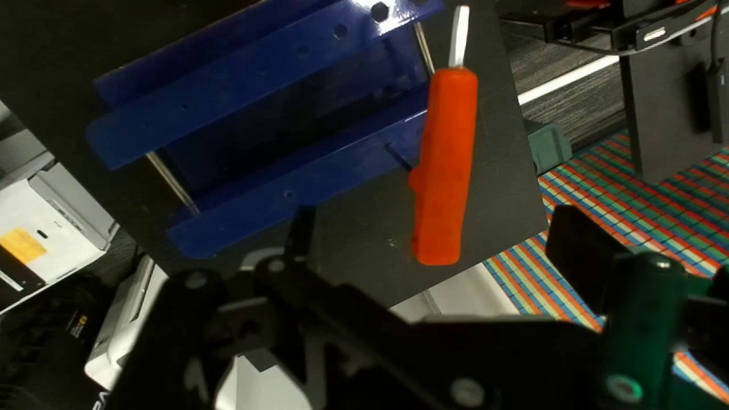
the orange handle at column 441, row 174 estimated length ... 0.076 metres
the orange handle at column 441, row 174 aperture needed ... 0.019 metres
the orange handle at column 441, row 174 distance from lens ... 0.156 metres
